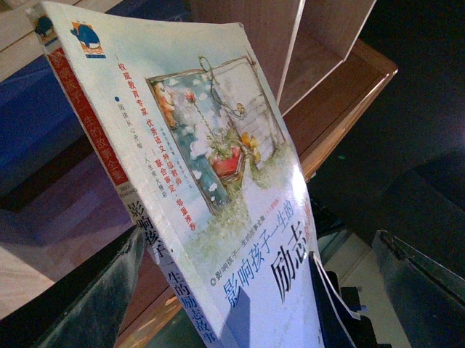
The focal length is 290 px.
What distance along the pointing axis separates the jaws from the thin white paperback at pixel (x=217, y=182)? approximately 4.6 centimetres
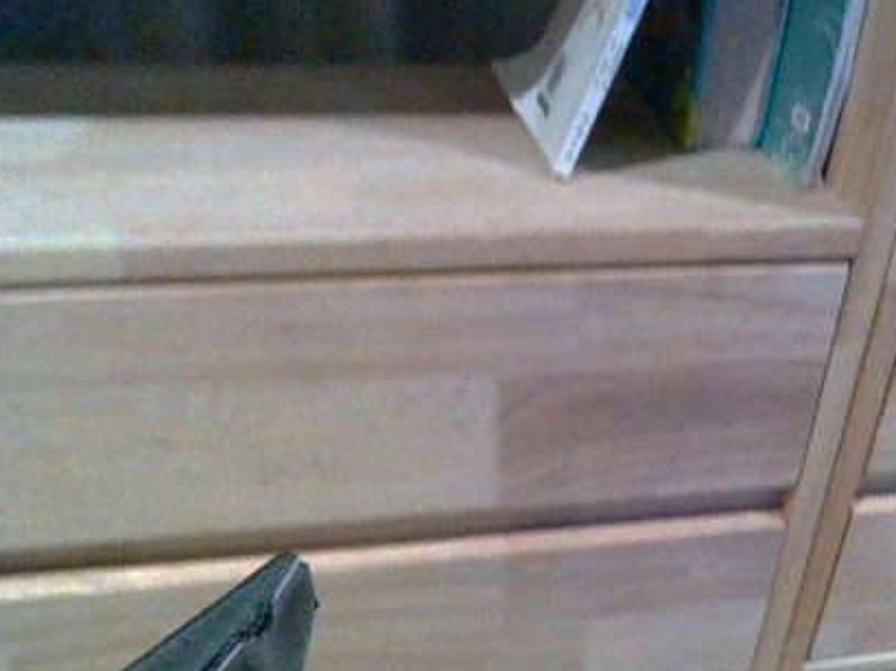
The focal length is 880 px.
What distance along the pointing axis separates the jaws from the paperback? approximately 35.2 centimetres
